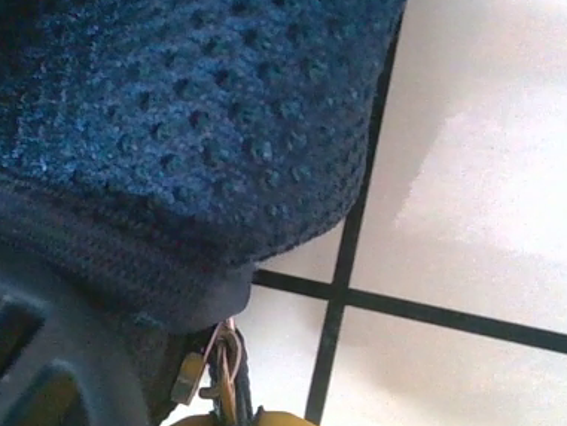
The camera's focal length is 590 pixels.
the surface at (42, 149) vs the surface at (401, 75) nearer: The surface at (42, 149).
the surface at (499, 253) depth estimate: 12.7 centimeters.
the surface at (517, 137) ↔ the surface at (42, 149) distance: 10.4 centimeters.
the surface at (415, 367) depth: 12.7 centimeters.
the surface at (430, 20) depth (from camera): 13.6 centimeters.
